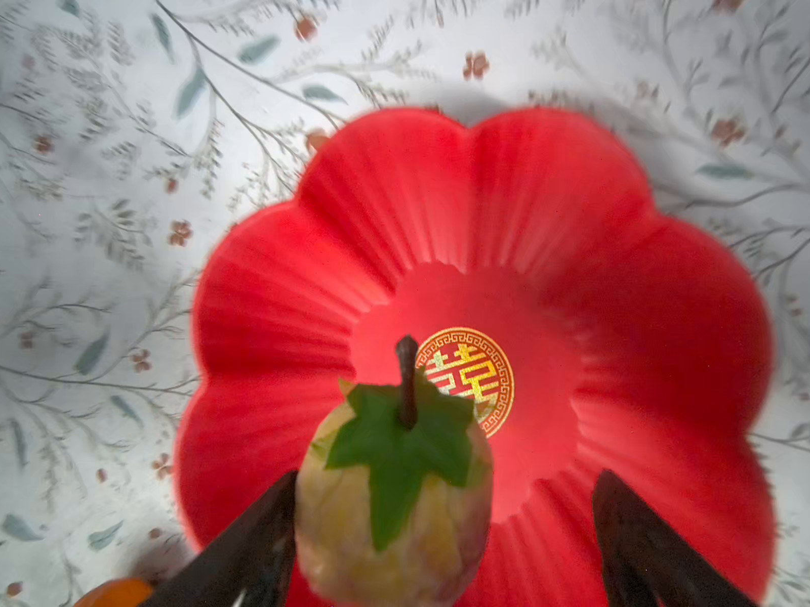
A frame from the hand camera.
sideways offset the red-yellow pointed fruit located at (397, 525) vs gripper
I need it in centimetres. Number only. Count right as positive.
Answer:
-1.1
